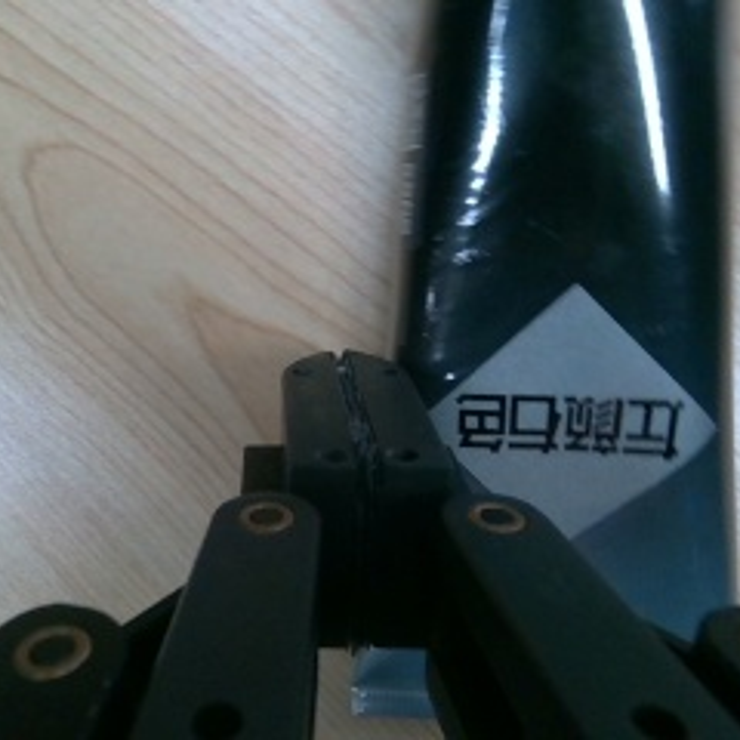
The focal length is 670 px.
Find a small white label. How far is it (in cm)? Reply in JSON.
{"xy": [571, 423], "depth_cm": 8.4}
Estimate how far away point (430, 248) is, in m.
0.082
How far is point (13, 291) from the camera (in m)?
0.127
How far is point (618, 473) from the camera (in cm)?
8.1
